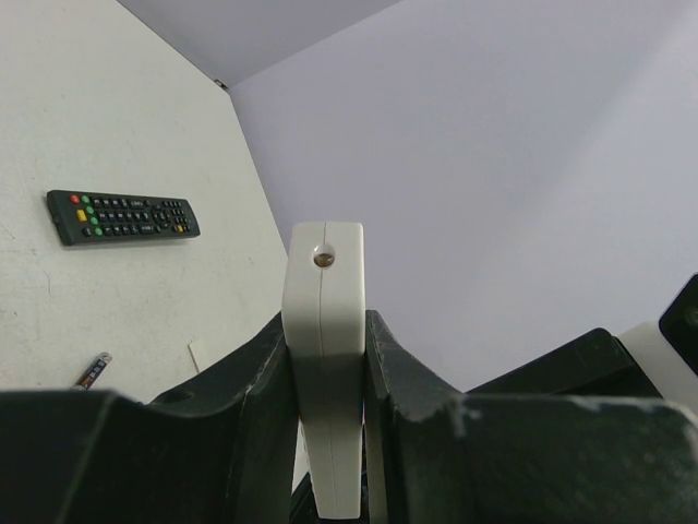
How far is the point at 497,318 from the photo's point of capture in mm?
796

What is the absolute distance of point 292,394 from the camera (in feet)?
0.377

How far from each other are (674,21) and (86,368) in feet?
3.305

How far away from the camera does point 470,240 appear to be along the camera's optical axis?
809 mm

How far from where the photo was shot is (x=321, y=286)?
10.3 cm

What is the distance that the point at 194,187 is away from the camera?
0.596 metres

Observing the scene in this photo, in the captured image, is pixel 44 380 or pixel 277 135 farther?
pixel 277 135

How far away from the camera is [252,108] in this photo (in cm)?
91.3

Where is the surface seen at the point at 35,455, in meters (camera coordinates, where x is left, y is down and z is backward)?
(0.025, 0.015, -0.034)

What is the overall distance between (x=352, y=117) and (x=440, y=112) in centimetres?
17.2

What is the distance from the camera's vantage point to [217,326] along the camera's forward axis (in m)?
0.516

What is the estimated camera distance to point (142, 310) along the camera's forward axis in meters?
0.403

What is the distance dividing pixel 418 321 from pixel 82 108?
62.7cm

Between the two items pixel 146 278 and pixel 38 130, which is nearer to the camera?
pixel 38 130

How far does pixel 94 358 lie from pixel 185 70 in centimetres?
57.3

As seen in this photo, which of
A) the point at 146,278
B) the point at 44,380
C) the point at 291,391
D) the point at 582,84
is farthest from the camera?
the point at 582,84

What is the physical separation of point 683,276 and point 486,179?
14.66 inches

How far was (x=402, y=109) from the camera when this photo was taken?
2.758 ft

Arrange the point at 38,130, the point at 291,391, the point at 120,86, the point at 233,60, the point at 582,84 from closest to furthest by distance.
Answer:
1. the point at 291,391
2. the point at 38,130
3. the point at 120,86
4. the point at 582,84
5. the point at 233,60

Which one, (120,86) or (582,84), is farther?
(582,84)

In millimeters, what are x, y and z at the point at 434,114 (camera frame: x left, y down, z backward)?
(-170, -295, -826)

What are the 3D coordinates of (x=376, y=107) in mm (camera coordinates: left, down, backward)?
(-60, -317, -853)

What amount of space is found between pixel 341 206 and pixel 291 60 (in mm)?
331
